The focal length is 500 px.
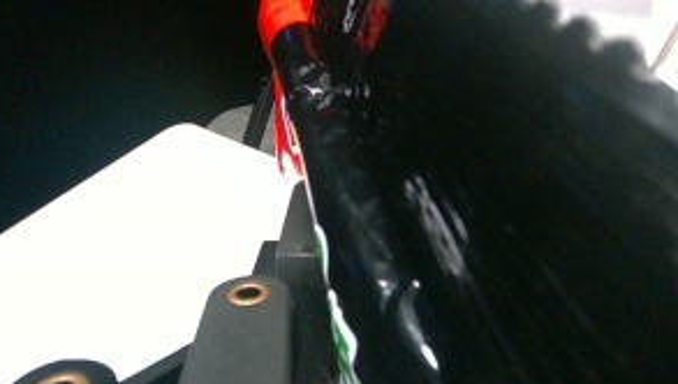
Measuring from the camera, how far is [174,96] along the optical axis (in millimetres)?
1225

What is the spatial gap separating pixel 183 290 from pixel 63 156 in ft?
2.744

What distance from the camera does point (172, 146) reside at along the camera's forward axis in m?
0.491

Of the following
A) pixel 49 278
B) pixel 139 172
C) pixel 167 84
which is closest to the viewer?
pixel 49 278

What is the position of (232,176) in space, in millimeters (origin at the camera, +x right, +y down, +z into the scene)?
(-91, -13, 435)

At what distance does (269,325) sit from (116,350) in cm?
29.2

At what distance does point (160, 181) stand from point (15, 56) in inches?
26.43

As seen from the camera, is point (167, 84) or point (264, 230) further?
point (167, 84)

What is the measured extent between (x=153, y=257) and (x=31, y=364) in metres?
0.099

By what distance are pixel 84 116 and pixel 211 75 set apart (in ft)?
1.156

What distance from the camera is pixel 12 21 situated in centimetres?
89.6

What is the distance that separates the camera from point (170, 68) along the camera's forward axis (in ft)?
3.911

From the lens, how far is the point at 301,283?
0.081m

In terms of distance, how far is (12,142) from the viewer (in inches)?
37.18

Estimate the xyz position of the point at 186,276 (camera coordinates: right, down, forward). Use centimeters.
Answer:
(-10.6, 5.9, 35.4)

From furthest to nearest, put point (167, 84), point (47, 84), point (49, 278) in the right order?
1. point (167, 84)
2. point (47, 84)
3. point (49, 278)

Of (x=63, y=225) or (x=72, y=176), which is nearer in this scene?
(x=63, y=225)

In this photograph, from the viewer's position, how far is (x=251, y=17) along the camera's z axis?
1329mm

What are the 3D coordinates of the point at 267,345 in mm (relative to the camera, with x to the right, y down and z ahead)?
(-9, 19, 62)

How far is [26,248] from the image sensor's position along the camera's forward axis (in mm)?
411

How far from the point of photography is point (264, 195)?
1.332 feet

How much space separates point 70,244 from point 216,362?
1.303ft

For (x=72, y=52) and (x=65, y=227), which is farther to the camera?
(x=72, y=52)
